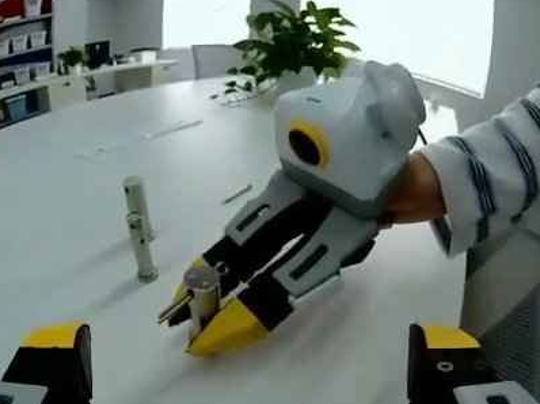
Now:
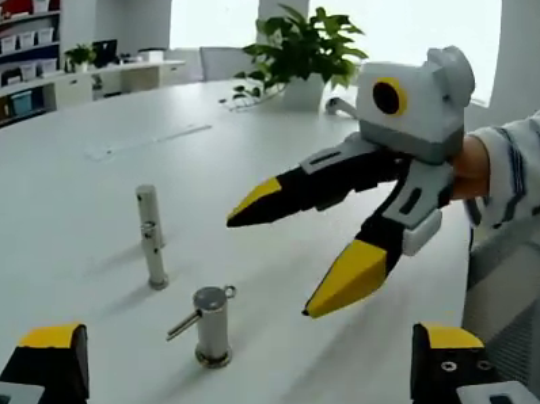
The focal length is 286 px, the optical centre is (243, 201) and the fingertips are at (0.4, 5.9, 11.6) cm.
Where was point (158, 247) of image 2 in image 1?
[145, 239]
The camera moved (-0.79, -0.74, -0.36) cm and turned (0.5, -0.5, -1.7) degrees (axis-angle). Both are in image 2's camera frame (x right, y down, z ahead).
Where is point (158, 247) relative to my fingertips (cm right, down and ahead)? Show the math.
Match in image 1: (145, 239)
Lens distortion: too large to triangulate
Depth ≈ 21.6 cm
Right of the camera ≈ -6.7 cm
Down from the camera ≈ 3.6 cm
Offset = (right, down, depth) − fingertips = (-6.7, 3.6, 21.6) − (0.4, 5.9, 11.6) = (-7.1, -2.3, 10.0) cm
Is that point where the fingertips would close? no
